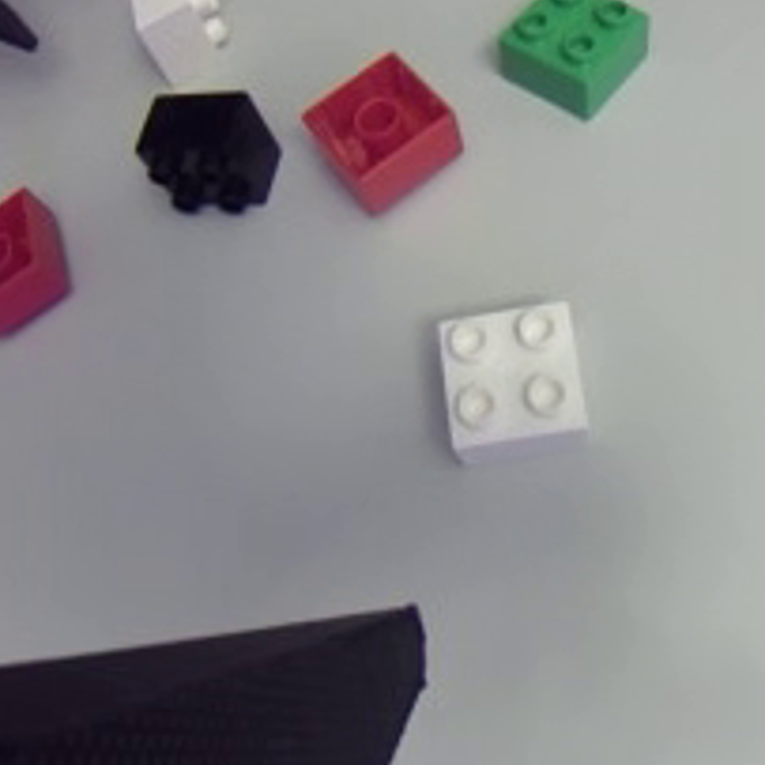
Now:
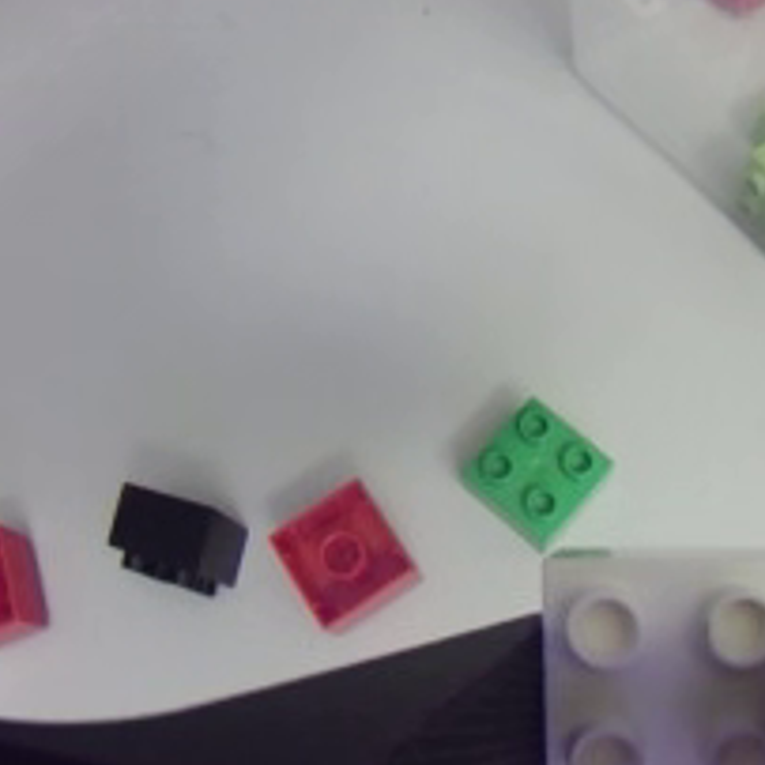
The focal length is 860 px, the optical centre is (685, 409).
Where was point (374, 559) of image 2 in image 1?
[412, 124]
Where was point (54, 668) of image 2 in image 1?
[76, 340]
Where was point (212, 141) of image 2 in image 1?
out of view
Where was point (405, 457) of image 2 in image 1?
[441, 64]
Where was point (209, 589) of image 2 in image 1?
[239, 210]
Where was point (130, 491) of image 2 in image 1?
[160, 104]
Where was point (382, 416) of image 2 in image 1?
[416, 36]
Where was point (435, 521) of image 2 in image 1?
[474, 110]
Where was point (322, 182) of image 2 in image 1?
out of view
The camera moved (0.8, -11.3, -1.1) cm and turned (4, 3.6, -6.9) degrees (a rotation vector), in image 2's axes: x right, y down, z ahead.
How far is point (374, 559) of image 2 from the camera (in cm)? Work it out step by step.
Match in image 1: (412, 124)
Lens distortion: too large to triangulate
Depth ≈ 22.6 cm
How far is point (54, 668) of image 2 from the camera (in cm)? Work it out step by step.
Match in image 1: (76, 340)
Lens distortion: too large to triangulate
Depth ≈ 20.8 cm
